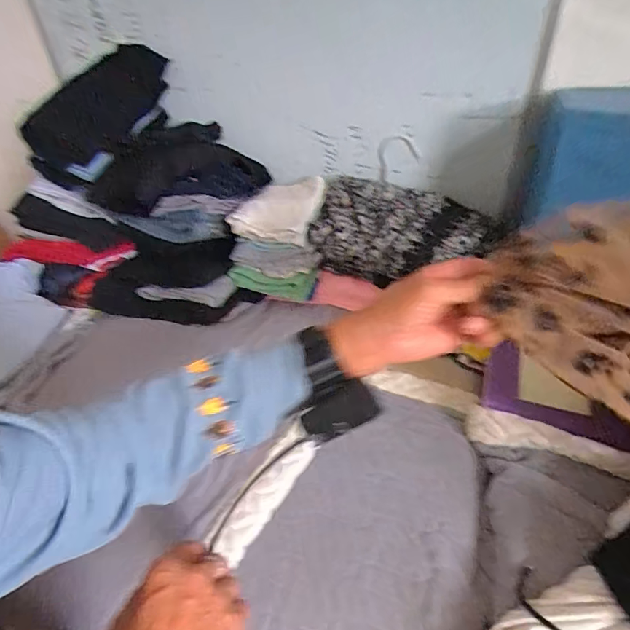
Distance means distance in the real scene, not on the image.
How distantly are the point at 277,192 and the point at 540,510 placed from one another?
667 millimetres

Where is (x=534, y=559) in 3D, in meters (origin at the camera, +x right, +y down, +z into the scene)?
(0.210, 0.235, 0.400)

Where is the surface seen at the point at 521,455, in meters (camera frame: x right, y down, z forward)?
(0.243, 0.165, 0.493)

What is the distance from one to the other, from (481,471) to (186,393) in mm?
358

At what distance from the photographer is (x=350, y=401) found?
1.124ft

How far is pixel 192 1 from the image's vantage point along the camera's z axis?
1.974 feet

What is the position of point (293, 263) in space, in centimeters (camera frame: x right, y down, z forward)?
(-3.8, -8.9, 72.3)

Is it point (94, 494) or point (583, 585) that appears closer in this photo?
point (94, 494)

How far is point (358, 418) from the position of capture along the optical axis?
33.9 cm

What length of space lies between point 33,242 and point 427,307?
32.09 inches

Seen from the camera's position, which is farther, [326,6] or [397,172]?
[397,172]

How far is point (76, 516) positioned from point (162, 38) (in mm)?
833

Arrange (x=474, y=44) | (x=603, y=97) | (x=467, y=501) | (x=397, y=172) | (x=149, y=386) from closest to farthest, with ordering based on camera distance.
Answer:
(x=149, y=386) < (x=467, y=501) < (x=603, y=97) < (x=474, y=44) < (x=397, y=172)

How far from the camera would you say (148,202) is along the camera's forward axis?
2.401 ft

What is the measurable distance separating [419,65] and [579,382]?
22.77 inches

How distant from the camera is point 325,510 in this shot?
1.526ft

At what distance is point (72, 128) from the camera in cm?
73.7

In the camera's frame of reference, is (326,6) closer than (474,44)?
Yes

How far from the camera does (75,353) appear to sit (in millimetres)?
701

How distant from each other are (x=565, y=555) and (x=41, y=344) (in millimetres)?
771

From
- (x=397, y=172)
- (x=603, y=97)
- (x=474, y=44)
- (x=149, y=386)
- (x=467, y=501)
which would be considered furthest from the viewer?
(x=397, y=172)

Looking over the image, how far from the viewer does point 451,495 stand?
0.470 meters

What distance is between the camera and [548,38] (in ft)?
1.932
